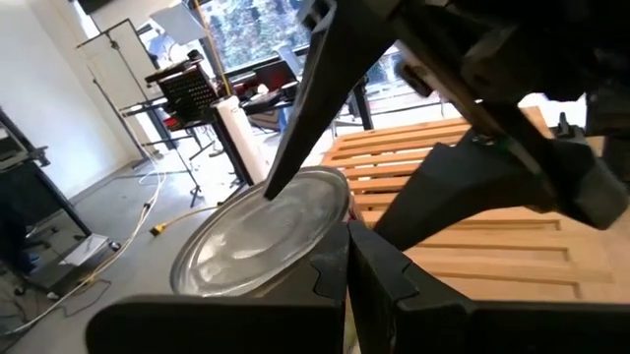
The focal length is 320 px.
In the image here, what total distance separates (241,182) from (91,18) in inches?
120.31

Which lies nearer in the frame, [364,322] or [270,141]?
[364,322]

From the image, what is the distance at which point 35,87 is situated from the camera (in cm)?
370.5

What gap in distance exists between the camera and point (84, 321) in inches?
79.29

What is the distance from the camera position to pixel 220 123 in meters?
1.789

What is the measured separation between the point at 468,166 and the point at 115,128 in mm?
5025

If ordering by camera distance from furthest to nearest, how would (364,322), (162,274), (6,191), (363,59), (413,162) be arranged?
(6,191)
(162,274)
(413,162)
(363,59)
(364,322)

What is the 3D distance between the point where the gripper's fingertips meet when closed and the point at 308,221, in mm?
25

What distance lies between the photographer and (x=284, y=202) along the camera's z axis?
147 millimetres

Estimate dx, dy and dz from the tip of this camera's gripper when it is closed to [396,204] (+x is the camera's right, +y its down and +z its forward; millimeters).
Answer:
(24, -9, 29)

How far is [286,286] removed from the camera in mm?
62

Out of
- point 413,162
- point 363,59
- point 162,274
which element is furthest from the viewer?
point 162,274

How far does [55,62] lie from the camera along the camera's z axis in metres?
3.884

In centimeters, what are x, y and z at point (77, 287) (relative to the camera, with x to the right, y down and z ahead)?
(-179.8, 80.3, 235.6)

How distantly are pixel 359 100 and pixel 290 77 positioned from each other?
54.1cm

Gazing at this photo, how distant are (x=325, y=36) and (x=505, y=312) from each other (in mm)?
98

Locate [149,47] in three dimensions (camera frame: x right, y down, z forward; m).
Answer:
(-1.992, -1.567, 3.729)

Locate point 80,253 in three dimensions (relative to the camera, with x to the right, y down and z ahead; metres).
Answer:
(-1.968, 0.605, 2.611)

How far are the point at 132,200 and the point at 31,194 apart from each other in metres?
0.893

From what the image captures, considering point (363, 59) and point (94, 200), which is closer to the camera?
point (363, 59)

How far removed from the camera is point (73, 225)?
10.459 feet

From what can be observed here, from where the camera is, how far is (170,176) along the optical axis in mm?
3886

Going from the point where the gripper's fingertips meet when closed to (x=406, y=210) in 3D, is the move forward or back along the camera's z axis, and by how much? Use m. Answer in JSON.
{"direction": "forward", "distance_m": 0.025}

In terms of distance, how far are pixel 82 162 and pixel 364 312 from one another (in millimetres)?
5036

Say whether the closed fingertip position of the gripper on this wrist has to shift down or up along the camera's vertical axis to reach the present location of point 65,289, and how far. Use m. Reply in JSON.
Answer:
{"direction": "down", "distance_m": 0.804}

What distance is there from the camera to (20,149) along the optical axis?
231.8 cm

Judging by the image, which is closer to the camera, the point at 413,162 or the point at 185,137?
the point at 413,162
